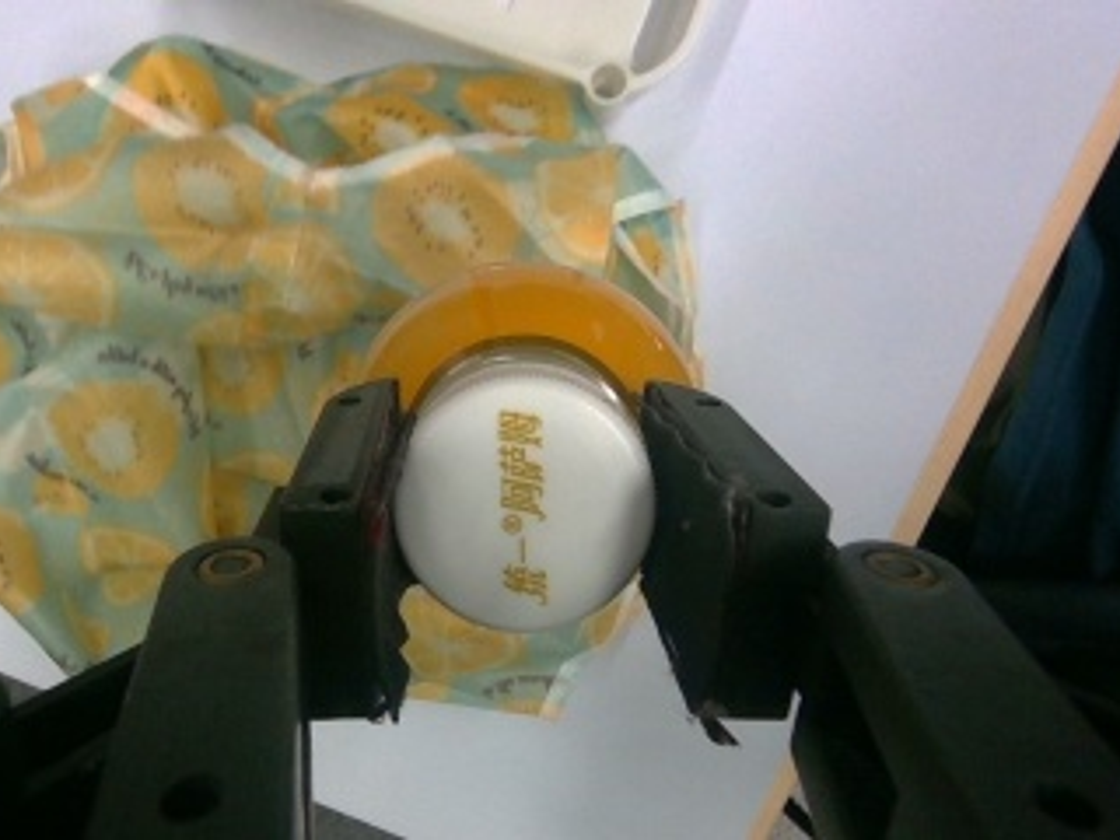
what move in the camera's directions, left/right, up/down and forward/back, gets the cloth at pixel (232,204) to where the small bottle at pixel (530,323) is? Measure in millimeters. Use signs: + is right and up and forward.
(81, -53, -123)
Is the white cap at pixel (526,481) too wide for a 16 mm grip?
Yes.
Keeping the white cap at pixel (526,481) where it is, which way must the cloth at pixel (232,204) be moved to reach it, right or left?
right
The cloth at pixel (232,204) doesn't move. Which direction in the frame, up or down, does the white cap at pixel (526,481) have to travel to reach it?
up
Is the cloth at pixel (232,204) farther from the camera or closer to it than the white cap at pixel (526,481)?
farther
